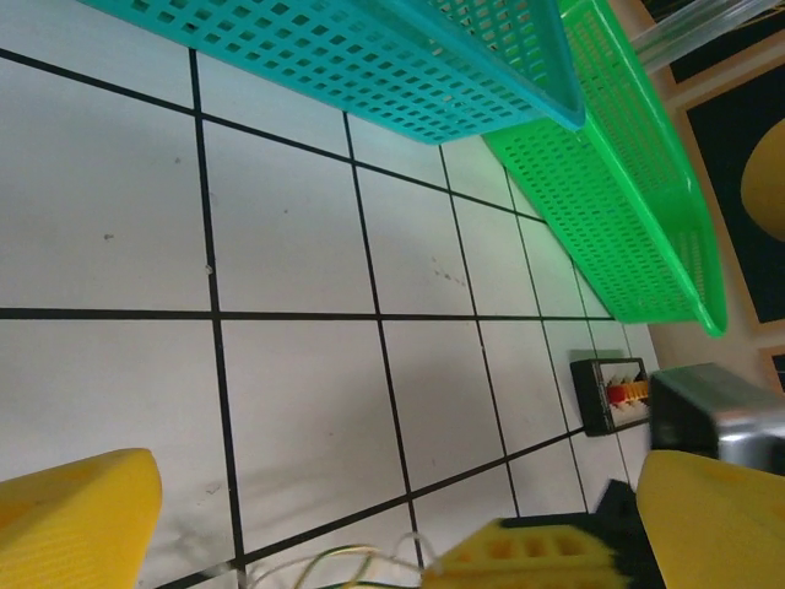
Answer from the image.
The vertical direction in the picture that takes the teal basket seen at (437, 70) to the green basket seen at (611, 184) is down.
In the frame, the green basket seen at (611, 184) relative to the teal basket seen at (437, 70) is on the right.
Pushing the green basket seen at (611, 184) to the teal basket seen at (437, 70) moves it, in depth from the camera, closer
